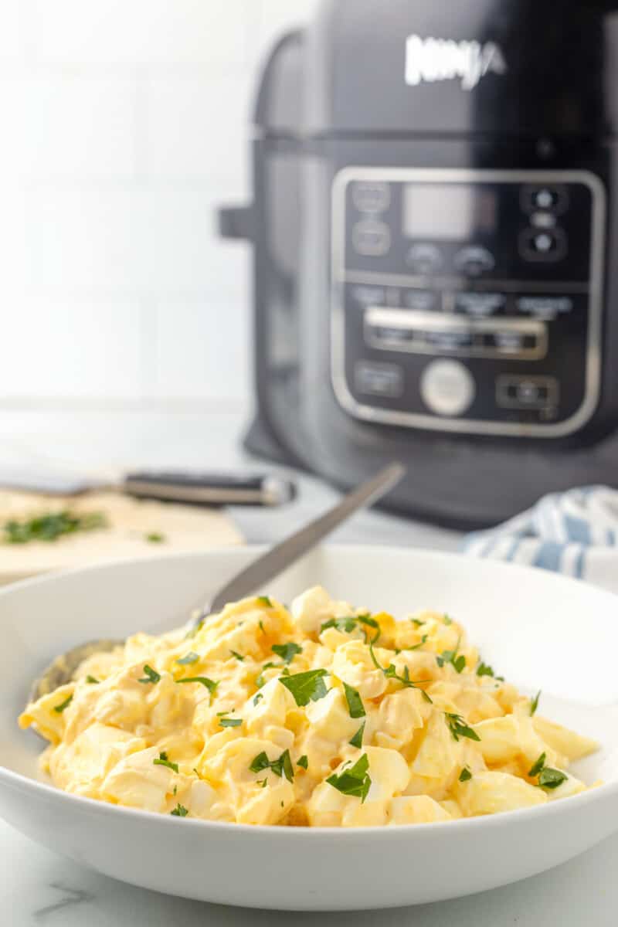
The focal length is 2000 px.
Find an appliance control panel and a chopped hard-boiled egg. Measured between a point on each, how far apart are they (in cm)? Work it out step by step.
Appliance control panel: at (468, 298), depth ≈ 103.1 cm
Chopped hard-boiled egg: at (302, 721), depth ≈ 68.9 cm
Offset across the image ≈ 19.3 cm
Depth offset = 103.1 - 68.9 = 34.2 cm
Distance = √(offset across the image² + depth offset²) = √(19.3² + 34.2²) = 39.3 cm
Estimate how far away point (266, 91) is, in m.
1.151
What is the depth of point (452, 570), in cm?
86.0
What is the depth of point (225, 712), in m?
0.704
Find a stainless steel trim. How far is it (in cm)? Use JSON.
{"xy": [456, 422], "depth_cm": 104.9}
